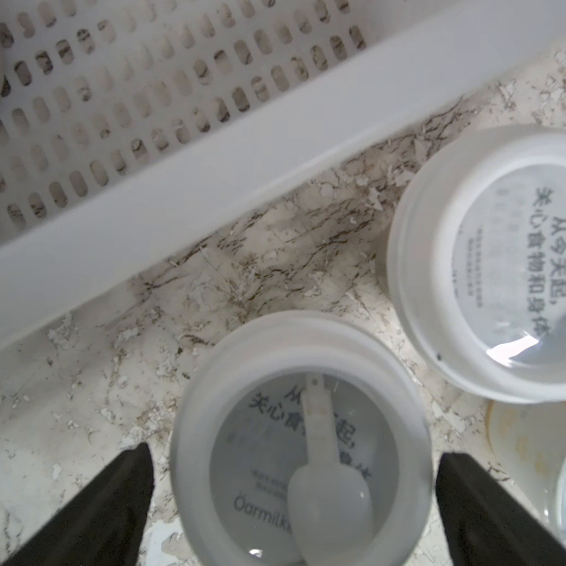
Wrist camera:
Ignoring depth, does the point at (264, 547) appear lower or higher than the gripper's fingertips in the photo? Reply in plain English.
The point at (264, 547) is lower in the photo.
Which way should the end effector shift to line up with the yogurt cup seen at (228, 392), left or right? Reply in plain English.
Relative to the end effector, the yogurt cup seen at (228, 392) falls on the left.
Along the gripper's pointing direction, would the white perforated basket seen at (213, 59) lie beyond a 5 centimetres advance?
Yes
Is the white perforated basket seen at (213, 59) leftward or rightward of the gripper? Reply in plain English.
Relative to my fingers, the white perforated basket seen at (213, 59) is on my left.
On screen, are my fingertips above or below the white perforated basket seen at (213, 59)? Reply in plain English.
In the camera image, the fingertips are below the white perforated basket seen at (213, 59).
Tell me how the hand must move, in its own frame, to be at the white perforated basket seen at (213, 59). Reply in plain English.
In gripper coordinates, the offset from the fingertips to the white perforated basket seen at (213, 59) is 3.5 centimetres left, 9.0 centimetres up and 11.8 centimetres forward.
